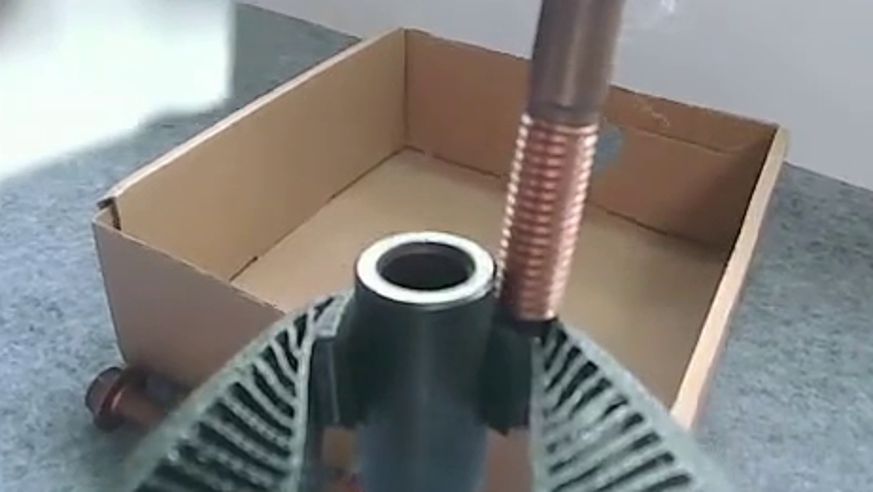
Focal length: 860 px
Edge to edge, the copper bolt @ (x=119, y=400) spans 1.9 cm.
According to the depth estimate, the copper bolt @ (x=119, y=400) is 26.6 cm from the camera.
